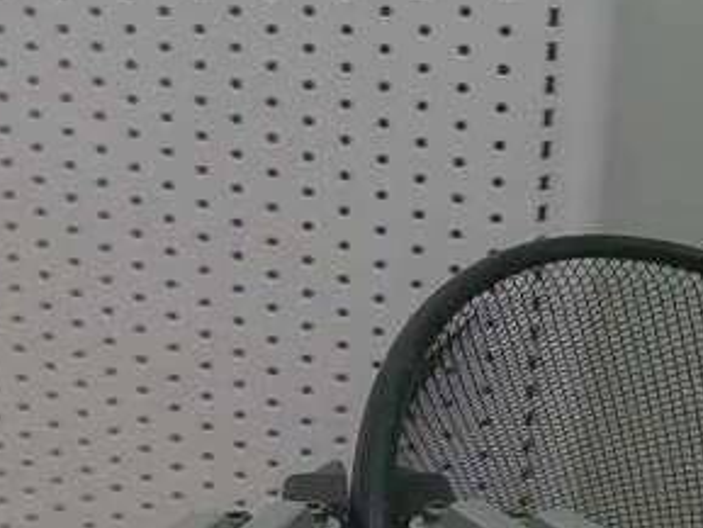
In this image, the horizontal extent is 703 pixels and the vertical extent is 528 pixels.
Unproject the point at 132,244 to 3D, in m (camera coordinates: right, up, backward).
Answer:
(-0.104, 0.009, -0.451)

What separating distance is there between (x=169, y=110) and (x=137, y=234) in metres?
0.062

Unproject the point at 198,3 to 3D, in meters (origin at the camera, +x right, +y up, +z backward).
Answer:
(-0.067, 0.114, -0.420)

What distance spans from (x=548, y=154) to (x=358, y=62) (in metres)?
0.091

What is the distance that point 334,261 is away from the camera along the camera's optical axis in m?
0.433

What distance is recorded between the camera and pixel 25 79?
1.455ft

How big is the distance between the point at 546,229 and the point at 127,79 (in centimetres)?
19.9

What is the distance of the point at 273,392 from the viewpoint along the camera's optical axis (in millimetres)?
453

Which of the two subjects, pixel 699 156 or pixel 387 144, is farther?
pixel 699 156

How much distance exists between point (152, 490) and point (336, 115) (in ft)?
0.695

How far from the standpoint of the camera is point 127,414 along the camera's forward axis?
0.472 metres

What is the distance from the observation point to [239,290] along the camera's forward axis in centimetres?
44.7

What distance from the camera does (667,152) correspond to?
905mm

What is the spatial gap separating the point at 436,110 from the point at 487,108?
2.1 cm

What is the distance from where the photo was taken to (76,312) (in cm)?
46.5

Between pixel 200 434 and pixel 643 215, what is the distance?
589 millimetres

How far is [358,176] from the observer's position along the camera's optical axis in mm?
423

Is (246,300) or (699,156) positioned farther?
(699,156)

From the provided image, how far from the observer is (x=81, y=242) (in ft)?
1.496

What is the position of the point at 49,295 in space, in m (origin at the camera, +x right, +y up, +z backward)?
(-0.148, -0.016, -0.466)
